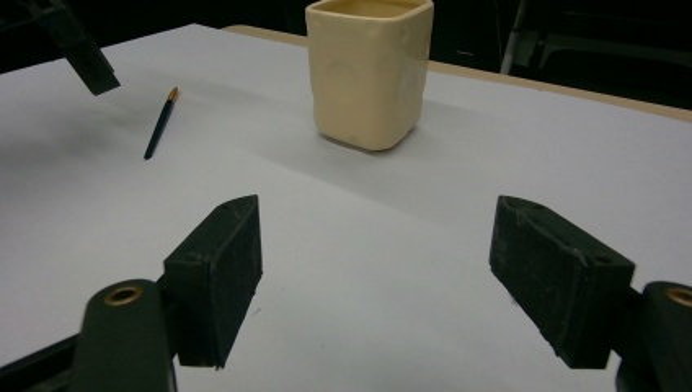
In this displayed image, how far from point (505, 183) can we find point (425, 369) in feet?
0.549

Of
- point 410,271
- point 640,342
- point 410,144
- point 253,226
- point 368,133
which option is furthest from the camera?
point 410,144

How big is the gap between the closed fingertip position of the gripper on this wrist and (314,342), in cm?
9.9

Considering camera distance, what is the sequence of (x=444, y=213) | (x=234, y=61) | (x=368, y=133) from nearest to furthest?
(x=444, y=213), (x=368, y=133), (x=234, y=61)

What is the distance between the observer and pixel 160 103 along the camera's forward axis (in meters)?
0.399

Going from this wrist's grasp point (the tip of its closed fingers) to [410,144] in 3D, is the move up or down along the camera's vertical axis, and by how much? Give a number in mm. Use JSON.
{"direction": "up", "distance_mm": 53}

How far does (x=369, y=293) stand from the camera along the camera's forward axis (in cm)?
20.3

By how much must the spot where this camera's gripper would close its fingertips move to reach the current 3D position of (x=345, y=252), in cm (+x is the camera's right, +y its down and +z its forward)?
(-0.9, 3.0, 11.4)

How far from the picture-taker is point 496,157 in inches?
12.02

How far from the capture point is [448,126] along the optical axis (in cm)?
34.8

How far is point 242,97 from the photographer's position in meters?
0.409

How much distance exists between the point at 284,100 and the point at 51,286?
27.1 cm

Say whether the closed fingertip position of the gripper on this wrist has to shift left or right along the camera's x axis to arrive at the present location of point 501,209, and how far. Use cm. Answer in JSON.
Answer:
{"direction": "right", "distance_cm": 3.3}

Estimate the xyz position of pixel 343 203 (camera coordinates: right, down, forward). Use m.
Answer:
(-0.001, 0.006, 0.263)

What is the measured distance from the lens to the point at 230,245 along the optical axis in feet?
0.243

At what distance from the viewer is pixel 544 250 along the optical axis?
7.7 centimetres

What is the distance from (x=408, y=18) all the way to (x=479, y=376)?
0.735 feet

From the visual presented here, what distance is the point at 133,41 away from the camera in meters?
0.575

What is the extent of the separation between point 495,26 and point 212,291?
2.118m

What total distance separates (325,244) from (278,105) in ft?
0.703

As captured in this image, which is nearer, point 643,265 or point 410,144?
point 643,265

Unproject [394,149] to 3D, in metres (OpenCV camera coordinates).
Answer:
(0.044, -0.041, 0.317)

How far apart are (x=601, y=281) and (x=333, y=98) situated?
25.1cm

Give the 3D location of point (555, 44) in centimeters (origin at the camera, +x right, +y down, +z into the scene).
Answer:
(71.5, -51.1, 119.7)

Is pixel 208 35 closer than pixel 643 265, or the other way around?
pixel 643 265

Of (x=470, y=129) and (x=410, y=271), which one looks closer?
(x=410, y=271)

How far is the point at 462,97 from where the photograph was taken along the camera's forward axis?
39.9 centimetres
